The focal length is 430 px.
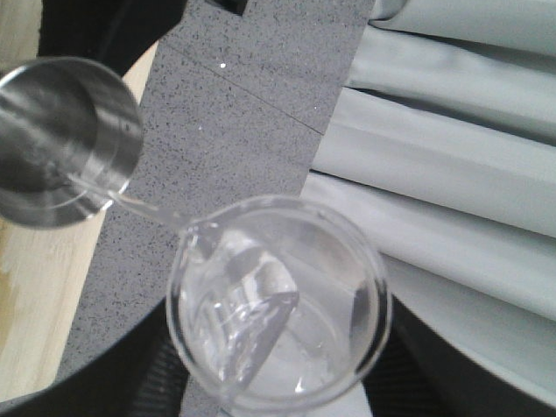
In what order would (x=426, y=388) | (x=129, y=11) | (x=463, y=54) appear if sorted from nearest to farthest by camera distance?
(x=426, y=388)
(x=129, y=11)
(x=463, y=54)

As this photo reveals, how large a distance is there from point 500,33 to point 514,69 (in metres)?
0.044

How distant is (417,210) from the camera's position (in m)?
0.527

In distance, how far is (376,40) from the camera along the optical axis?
56.2 centimetres

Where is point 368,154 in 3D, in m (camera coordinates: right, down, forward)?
(0.115, -0.069, 0.546)

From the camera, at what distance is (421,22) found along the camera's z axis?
1.727 ft

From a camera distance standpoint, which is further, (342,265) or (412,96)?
(412,96)

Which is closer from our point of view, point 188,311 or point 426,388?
point 426,388

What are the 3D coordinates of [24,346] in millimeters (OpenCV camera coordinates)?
(-175, 95, 302)

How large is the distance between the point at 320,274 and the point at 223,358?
3.5 cm

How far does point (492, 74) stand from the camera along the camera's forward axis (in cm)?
49.1

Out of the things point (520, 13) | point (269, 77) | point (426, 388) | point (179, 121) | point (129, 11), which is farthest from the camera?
point (520, 13)

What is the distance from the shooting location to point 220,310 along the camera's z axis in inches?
4.55

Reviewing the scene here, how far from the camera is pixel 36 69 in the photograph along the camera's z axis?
10.6cm

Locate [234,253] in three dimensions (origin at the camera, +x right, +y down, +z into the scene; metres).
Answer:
(-0.012, 0.012, 0.114)

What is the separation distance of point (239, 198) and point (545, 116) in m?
0.338

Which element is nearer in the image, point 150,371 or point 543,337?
point 150,371

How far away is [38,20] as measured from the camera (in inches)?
9.08

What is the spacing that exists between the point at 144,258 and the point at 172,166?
8.8 cm

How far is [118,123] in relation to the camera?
13.0 cm

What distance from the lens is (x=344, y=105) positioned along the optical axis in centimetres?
57.1

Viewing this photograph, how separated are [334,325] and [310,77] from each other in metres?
0.424

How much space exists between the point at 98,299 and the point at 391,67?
1.404ft
